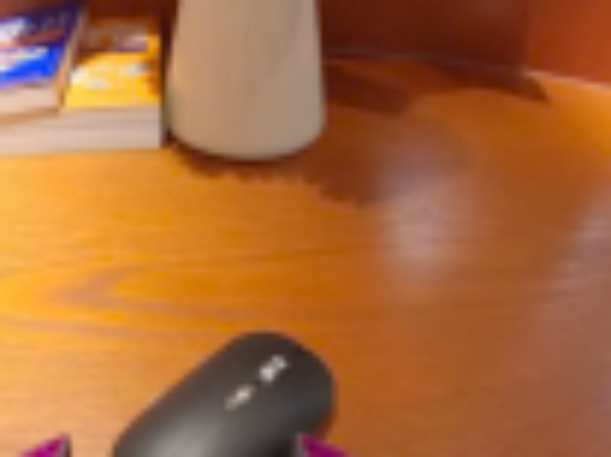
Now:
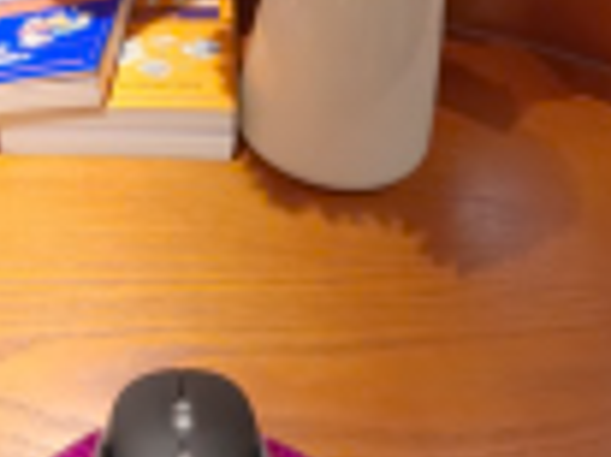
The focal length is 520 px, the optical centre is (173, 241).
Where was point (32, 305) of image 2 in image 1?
[4, 252]
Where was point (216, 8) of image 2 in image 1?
[145, 43]
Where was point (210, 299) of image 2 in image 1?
[148, 236]
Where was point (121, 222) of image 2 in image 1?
[75, 194]
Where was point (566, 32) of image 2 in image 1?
[457, 41]
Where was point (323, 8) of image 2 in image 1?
[219, 15]
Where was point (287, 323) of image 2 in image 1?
[212, 246]
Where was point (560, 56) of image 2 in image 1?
[454, 63]
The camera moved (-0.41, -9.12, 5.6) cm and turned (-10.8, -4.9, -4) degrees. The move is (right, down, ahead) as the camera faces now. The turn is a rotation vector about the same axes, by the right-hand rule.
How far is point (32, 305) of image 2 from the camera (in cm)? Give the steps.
Match in image 1: (4, 252)
Lens distortion: small
Without the rotation = (4, 252) rotated by (10.8, 4.9, 4) degrees = (53, 144)
Disparity in y = 144 − 305 = -161 px
Pixels from centre = 144 − 241 = -97 px
Depth = (focal length × move down − pixels from centre × move ahead) / disparity = (520 × (-9.12) − (-97) × 5.6) / (-161) = (-4742.4 − (-543.2)) / (-161) = -4199.2 / (-161) = 26.1 cm
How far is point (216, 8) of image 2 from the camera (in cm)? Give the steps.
Match in image 1: (145, 43)
Lens distortion: too large to triangulate
Estimated depth ≈ 35.7 cm
